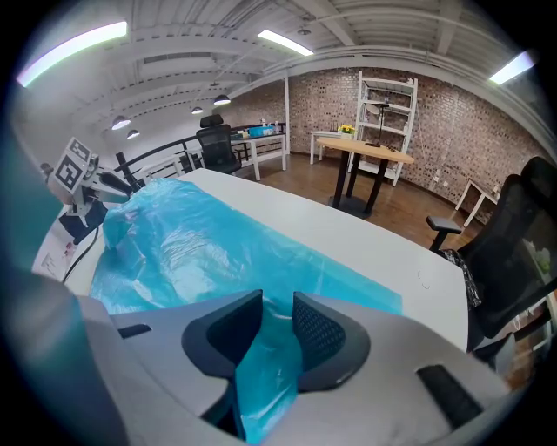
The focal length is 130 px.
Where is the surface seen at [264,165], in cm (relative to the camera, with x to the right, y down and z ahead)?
(-39.6, -150.1, 307.0)

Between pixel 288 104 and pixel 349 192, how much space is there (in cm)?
332.5

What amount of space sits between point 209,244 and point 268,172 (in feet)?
9.039

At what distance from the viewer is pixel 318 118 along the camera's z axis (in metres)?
2.799

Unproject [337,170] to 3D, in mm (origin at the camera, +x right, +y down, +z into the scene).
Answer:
(1236, -1197, 2587)

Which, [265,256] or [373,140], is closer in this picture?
[265,256]

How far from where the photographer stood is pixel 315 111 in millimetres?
2738

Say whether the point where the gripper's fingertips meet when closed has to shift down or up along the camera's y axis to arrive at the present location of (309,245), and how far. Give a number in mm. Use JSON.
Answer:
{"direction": "up", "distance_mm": 29}

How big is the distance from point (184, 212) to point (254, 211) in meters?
0.141

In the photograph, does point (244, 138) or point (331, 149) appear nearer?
point (244, 138)

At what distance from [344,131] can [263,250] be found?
179.3cm

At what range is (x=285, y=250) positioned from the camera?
0.493 ft

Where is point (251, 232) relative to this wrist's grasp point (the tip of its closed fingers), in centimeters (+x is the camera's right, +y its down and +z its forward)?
(-2.7, -4.5, 4.3)

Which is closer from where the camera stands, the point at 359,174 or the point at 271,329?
the point at 271,329

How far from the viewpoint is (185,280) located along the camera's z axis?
0.125m

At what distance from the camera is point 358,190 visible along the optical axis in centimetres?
192.0

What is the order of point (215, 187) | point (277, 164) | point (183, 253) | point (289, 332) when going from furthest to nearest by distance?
point (277, 164) > point (215, 187) > point (183, 253) > point (289, 332)

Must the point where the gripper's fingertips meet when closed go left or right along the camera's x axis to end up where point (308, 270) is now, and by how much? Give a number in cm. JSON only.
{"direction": "right", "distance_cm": 3.7}

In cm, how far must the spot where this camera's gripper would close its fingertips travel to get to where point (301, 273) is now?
3.5

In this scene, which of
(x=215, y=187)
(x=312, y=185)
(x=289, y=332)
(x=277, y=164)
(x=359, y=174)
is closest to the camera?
(x=289, y=332)

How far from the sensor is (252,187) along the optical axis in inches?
11.40

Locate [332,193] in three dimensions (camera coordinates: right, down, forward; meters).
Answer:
(0.762, -0.466, 1.824)

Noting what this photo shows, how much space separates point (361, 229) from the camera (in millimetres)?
170

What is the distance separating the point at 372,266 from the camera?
4.96 inches

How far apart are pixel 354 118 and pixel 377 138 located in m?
0.691

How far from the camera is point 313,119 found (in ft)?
9.505

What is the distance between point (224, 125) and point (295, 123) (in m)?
2.654
